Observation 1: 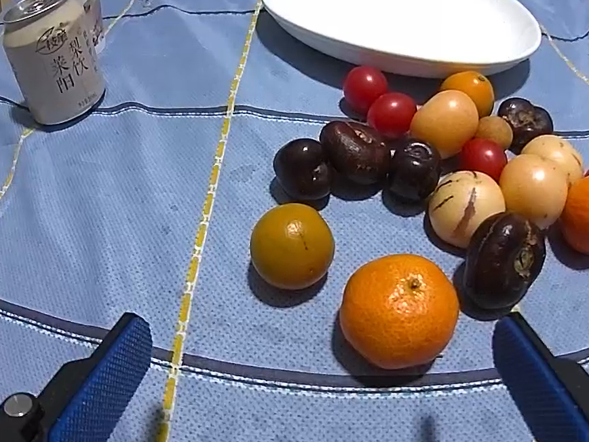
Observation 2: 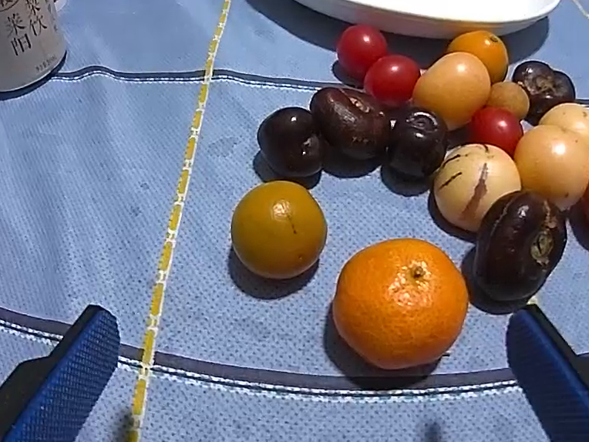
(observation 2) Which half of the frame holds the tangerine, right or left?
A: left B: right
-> B: right
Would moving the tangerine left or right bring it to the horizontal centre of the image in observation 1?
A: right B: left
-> B: left
